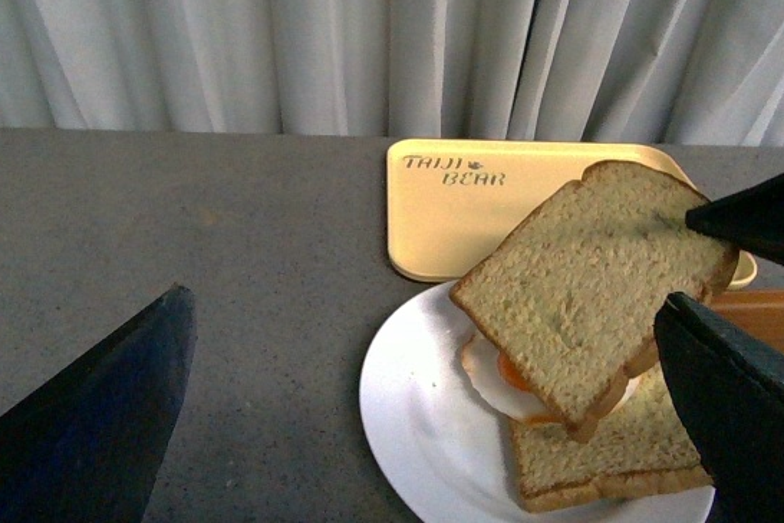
[request] Is your hand currently to the right of the fried egg?
[reply] no
[request] camera frame: the location of the plate at (438,443) relative to the fried egg at (496,380), as left/right, up/down, forward/back distances? Roughly is fine.
[reply] left by 38 mm, down by 31 mm, back by 18 mm
